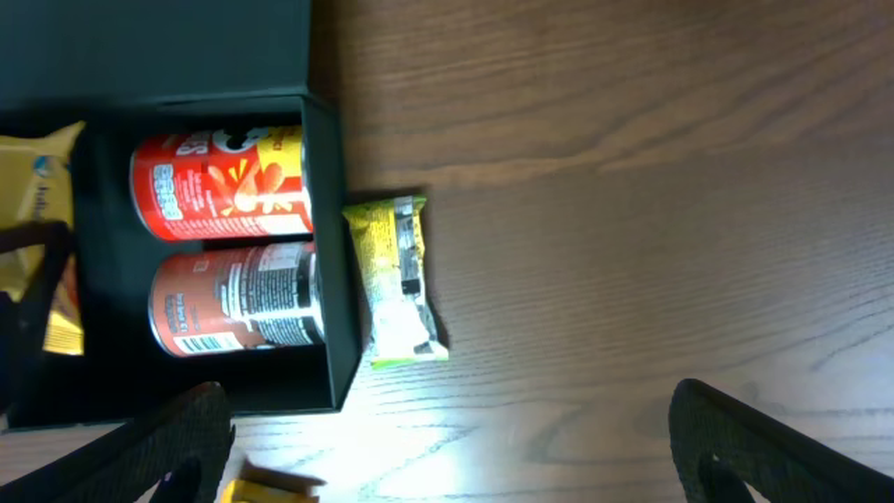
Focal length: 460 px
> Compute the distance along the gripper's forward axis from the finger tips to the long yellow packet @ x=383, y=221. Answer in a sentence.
The forward offset of the long yellow packet @ x=383, y=221 from the gripper's fingertips along the approach axis is 21.5 centimeters.
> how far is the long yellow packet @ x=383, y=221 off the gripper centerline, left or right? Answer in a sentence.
The lateral move that lines the hand up with the long yellow packet @ x=383, y=221 is 4.2 centimeters to the left.
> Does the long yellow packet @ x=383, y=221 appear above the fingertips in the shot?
Yes.
